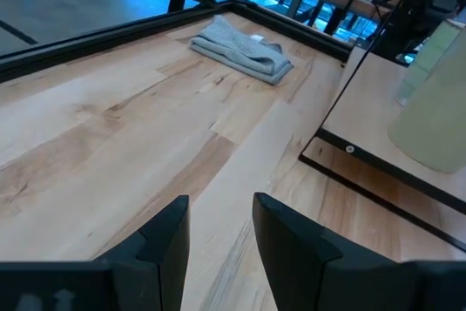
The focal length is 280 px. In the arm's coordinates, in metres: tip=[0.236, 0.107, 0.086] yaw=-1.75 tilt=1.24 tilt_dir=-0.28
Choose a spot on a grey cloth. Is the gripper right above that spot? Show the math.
Grey cloth: pixel (254, 57)
Spot straight below the gripper: (169, 308)
Error right in the image ≈ 0.105 m
Error up in the image ≈ 0.377 m
Image right, in the arm's axes = (cos(yaw), sin(yaw)) = (cos(-1.75), sin(-1.75)) = (-0.178, -0.984)
Image up, in the arm's axes = (-sin(yaw), cos(yaw)) = (0.984, -0.178)
Move = error right × image right + error up × image up = 0.105 × (-0.178, -0.984) + 0.377 × (0.984, -0.178) = (0.352, -0.170) m
New position = tip + move = (0.236, 0.107) + (0.352, -0.170) = (0.588, -0.063) m
Length of the move = √(0.352² + (-0.170)²) = 0.391 m
Lined up (within 0.02 m)? 0.391 ≥ 0.02, so no
